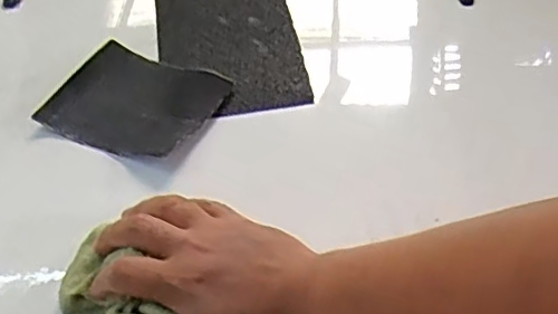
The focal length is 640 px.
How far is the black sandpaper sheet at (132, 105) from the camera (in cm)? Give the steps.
Endpoints: (32, 118), (232, 84)
Physical size ≈ 18.6 cm
Size in the image = √((232 - 32)² + (118 - 84)²) = 203 px
Distance from the camera = focal length · physical size / size in the image = 640 · 18.6 / 203 = 58.6 cm
